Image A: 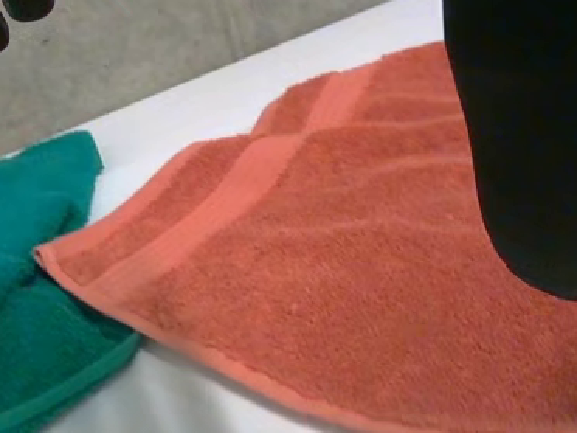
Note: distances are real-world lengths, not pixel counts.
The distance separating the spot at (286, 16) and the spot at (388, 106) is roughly thirty-two centimetres.
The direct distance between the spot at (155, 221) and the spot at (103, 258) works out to four centimetres.
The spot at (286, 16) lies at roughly seventy-two centimetres from the camera.
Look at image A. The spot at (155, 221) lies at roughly thirty-eight centimetres from the camera.
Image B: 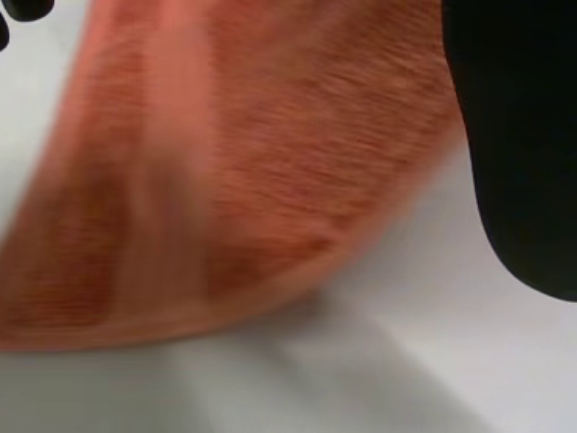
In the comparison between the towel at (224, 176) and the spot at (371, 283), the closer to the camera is the spot at (371, 283).
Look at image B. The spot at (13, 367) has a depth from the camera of sixteen centimetres.
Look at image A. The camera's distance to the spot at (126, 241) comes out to thirty-seven centimetres.
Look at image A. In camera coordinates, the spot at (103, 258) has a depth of thirty-six centimetres.
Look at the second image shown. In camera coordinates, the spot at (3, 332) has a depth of seventeen centimetres.
